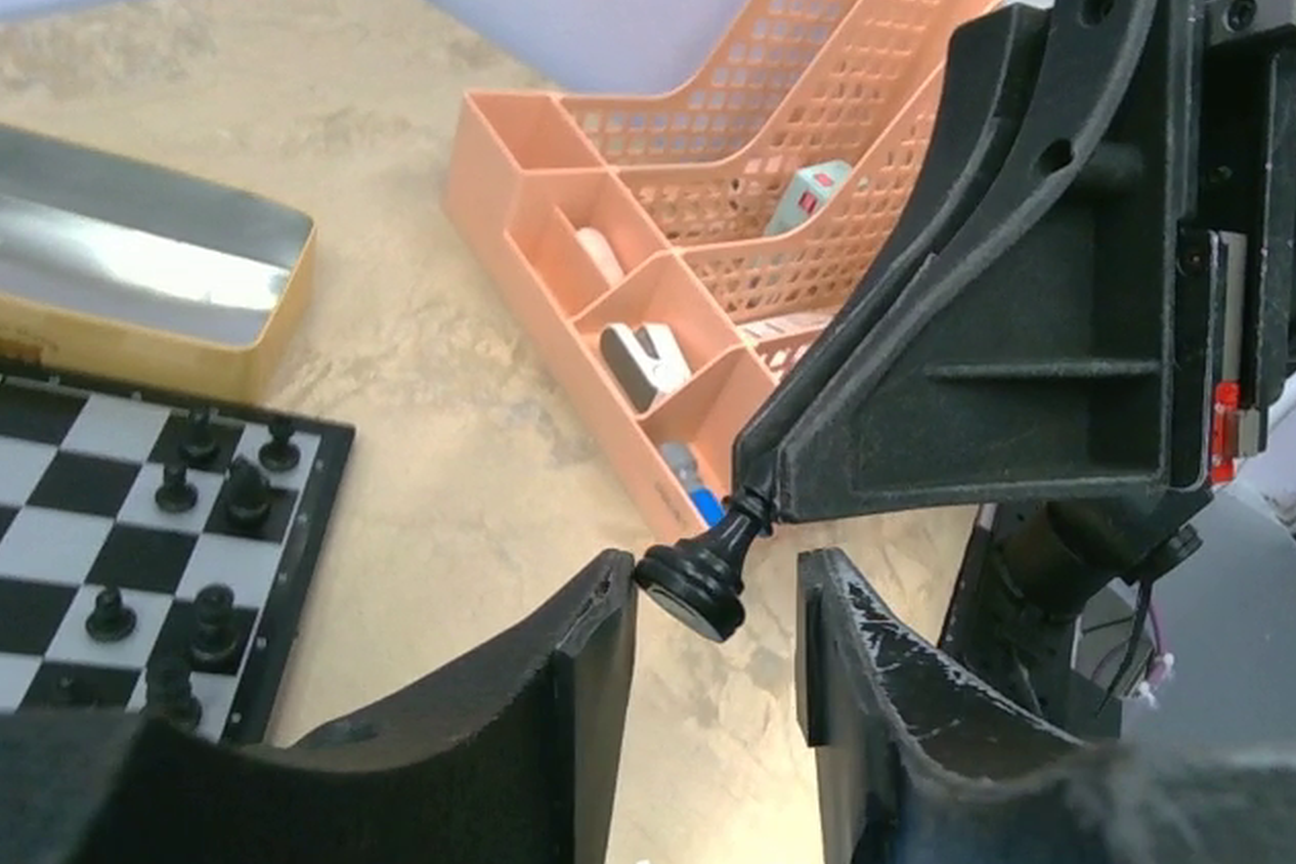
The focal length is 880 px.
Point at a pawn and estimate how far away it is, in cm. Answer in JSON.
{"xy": [693, 570], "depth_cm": 13.8}
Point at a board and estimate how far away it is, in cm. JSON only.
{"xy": [35, 451], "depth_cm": 36.7}
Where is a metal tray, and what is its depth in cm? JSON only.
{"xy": [54, 222], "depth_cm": 46.3}
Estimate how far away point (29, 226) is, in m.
0.46
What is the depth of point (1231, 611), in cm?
66.5
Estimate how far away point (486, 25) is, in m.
0.84
